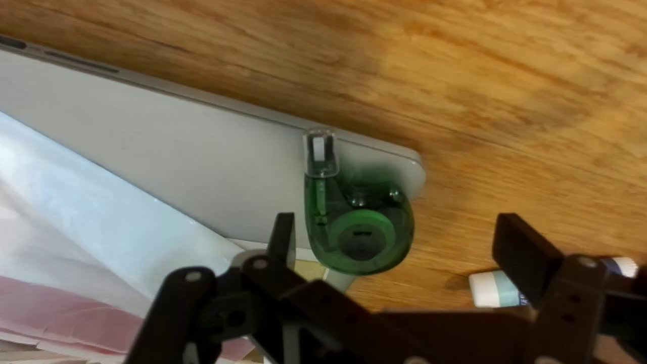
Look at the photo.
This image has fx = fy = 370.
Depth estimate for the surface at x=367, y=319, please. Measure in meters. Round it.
Approximately 0.08 meters.

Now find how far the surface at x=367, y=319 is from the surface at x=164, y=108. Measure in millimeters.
Approximately 120 millimeters.

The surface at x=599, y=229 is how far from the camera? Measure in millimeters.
Approximately 213 millimeters.

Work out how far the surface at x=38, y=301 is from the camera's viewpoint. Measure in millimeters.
Approximately 192 millimeters.

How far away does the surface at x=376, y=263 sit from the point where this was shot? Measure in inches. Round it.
Approximately 7 inches.

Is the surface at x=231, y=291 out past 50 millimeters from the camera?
Yes.

